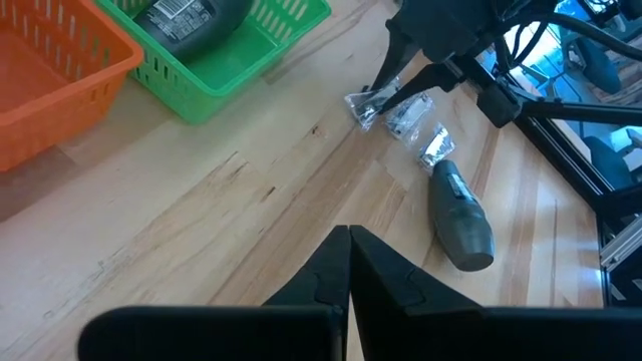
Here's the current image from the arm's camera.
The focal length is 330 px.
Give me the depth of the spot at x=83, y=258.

About 160 mm.

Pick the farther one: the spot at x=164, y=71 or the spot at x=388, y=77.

The spot at x=388, y=77.

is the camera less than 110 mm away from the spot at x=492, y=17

No.

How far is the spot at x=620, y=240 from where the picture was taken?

About 462 mm.

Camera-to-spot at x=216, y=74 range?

About 245 mm.

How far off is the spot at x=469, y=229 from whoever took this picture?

About 270 mm.

